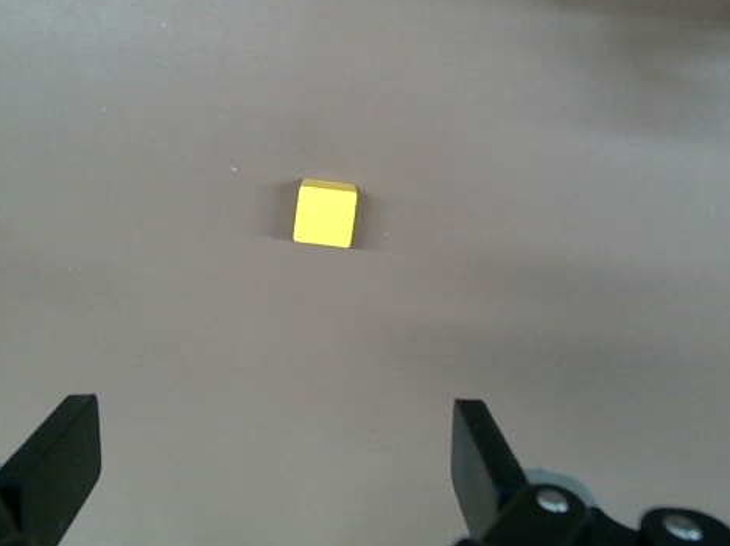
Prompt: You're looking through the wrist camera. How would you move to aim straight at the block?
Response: Correction is 1.7 cm right and 0.4 cm up.

